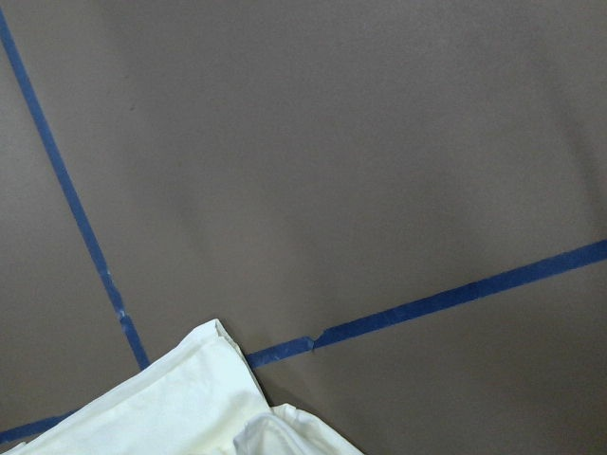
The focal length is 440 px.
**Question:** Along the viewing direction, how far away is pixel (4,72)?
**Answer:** I'd say 32.1 cm.

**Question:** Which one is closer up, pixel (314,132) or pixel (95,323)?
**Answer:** Pixel (314,132).

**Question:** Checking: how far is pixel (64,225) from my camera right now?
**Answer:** It's about 32.2 cm away.

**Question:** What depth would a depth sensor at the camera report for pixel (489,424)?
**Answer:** Somewhere near 25.3 cm.

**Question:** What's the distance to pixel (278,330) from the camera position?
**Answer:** 28.4 cm, roughly.

